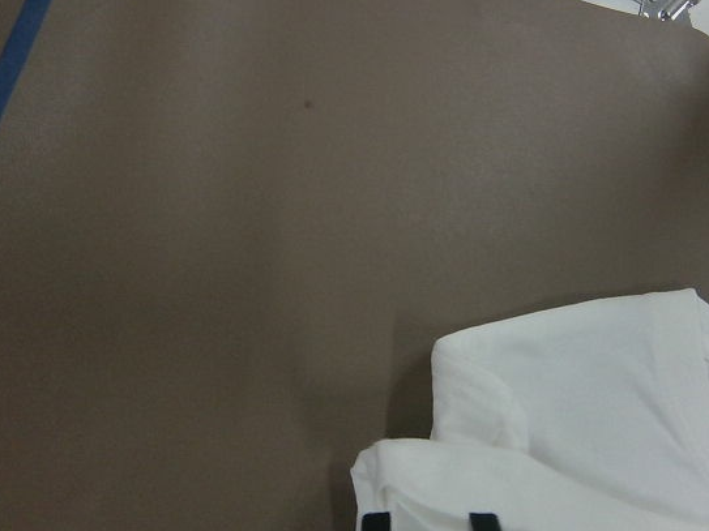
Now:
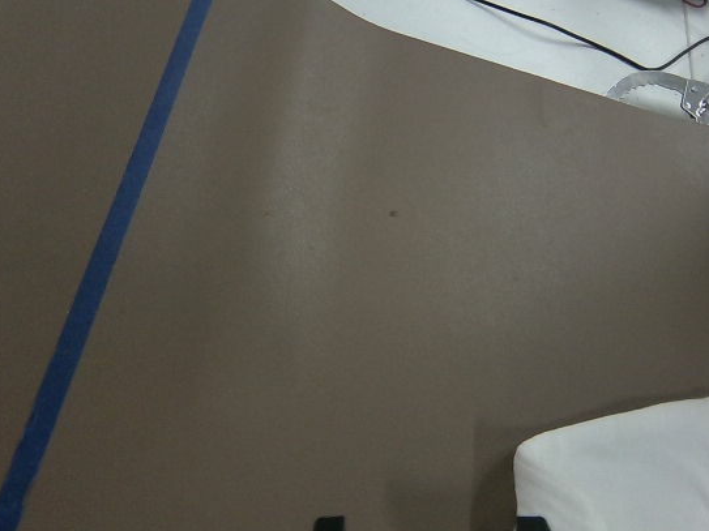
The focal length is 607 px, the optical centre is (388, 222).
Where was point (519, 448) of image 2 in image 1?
[437, 343]
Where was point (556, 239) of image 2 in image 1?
[489, 133]
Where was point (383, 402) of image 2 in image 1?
[291, 298]
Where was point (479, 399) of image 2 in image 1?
[399, 295]
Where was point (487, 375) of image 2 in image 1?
[409, 270]
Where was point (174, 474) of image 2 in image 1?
[51, 371]
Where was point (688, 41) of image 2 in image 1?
out of view
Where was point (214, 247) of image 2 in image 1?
[102, 136]
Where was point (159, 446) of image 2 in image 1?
[35, 343]
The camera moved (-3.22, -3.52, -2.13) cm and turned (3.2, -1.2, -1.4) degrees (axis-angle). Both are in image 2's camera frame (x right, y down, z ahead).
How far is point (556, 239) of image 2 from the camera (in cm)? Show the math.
Match in image 1: (489, 133)
Lens distortion: small
Corrected for the turn = (489, 133) rotated by (-3.2, 1.2, 1.4) degrees = (503, 170)
Disparity in y = 170 − 239 = -69 px
Pixels from centre = 170 − 222 = -52 px
Depth = (focal length × move down − pixels from centre × move ahead) ÷ disparity = (607 × (-3.52) − (-52) × (-2.13)) ÷ (-69) = (-2136.64 − 110.76) ÷ (-69) = -2247.4 ÷ (-69) = 32.6 cm
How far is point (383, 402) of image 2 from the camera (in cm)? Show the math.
Match in image 1: (291, 298)
Lens distortion: small
Corrected for the turn = (291, 298) rotated by (-3.2, 1.2, 1.4) degrees = (301, 330)
Disparity in x = 301 − 383 = -82 px
Pixels from centre = 301 − 388 = -87 px
Depth = (focal length × move right − pixels from centre × move ahead) ÷ disparity = (607 × (-3.22) − (-87) × (-2.13)) ÷ (-82) = (-1954.54 − 185.31) ÷ (-82) = -2139.85 ÷ (-82) = 26.1 cm
